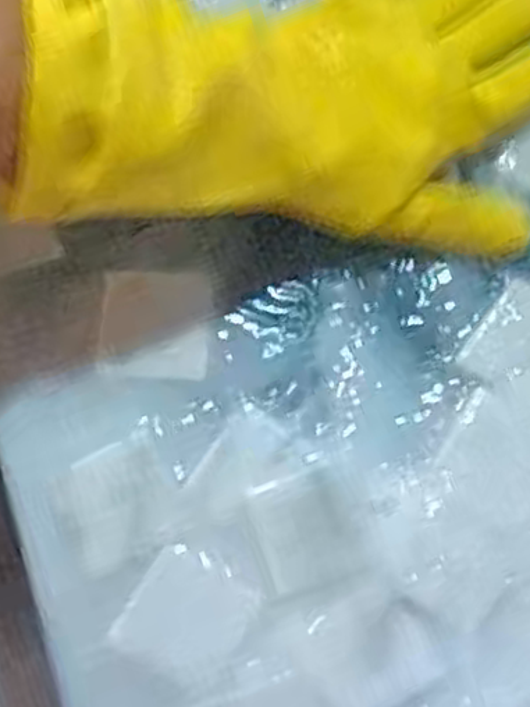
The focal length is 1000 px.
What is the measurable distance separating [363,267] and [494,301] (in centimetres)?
6.3

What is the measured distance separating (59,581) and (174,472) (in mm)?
69

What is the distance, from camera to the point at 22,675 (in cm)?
45.2

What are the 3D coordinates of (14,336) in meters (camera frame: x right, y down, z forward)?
(-0.114, -0.008, 0.473)

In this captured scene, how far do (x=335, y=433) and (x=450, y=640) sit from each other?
0.104m

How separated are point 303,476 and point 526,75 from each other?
0.212 metres

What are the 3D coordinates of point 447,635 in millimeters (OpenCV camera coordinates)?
(80, 124, 434)

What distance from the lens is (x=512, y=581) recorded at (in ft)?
1.427

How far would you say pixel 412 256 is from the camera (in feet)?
1.524

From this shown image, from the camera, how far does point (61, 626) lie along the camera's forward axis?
1.466 ft

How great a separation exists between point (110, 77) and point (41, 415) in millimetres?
168

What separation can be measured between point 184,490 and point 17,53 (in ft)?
0.659

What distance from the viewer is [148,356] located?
18.50 inches

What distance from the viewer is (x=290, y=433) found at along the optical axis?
457 mm

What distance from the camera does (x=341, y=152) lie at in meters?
0.415

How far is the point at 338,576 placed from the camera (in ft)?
1.454

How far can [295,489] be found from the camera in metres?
0.450

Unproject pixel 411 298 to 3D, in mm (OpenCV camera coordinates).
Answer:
(68, -25, 464)
